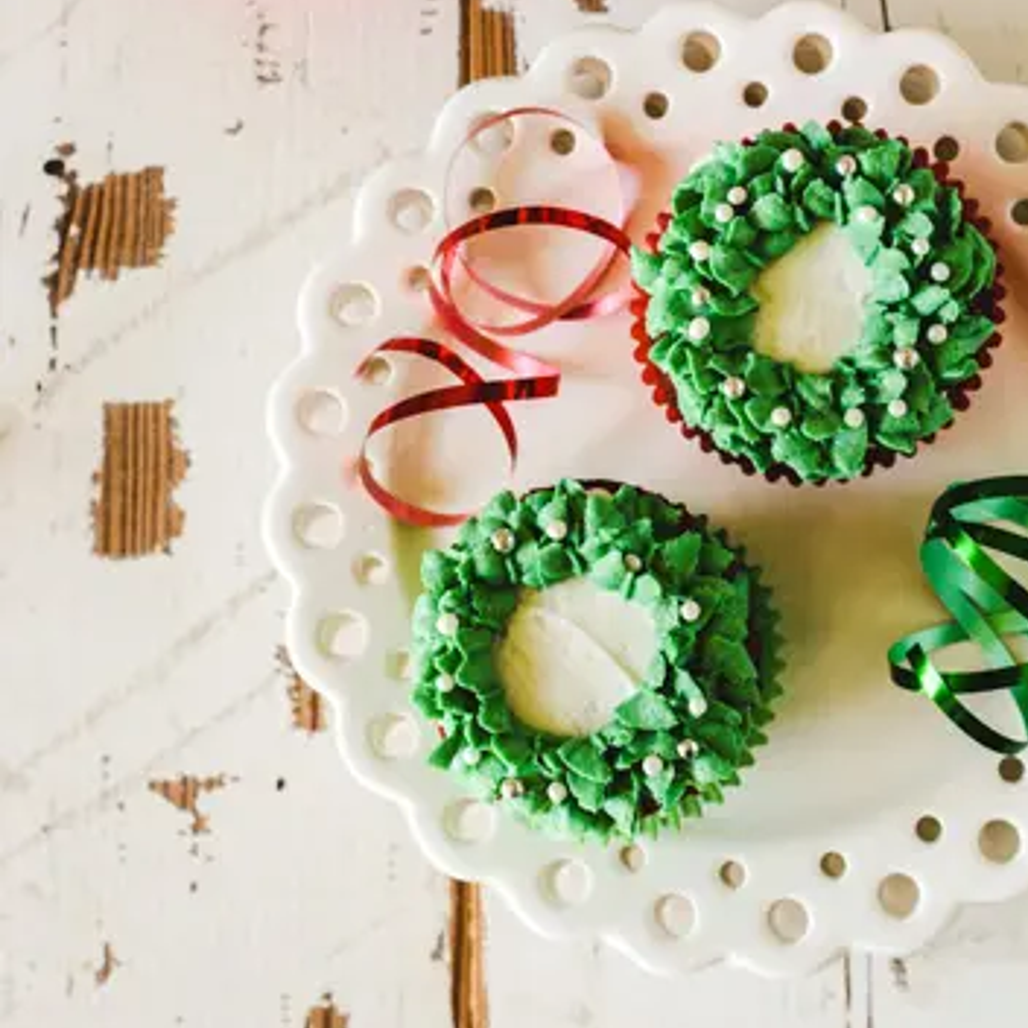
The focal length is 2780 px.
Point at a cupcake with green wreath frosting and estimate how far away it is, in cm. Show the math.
Pixel: (594, 658)
Edge pixels: (424, 576), (763, 740)
Apparent size = √((763 − 424)² + (740 − 576)²) = 377 px
Physical size ≈ 7.0 cm
Distance from the camera = focal length × physical size / apparent size = 2780 × 7.0 / 377 = 51.6 cm
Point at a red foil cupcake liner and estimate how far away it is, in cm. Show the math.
Pixel: (877, 454)
Edge pixels: (667, 416), (1003, 273)
Apparent size = √((1003 − 667)² + (416 − 273)²) = 365 px
Physical size ≈ 7.1 cm
Distance from the camera = focal length × physical size / apparent size = 2780 × 7.1 / 365 = 54.1 cm
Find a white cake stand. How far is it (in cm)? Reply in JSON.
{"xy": [827, 550], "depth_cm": 55.7}
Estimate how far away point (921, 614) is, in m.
0.553
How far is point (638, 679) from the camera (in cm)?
51.6
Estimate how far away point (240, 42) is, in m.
0.601
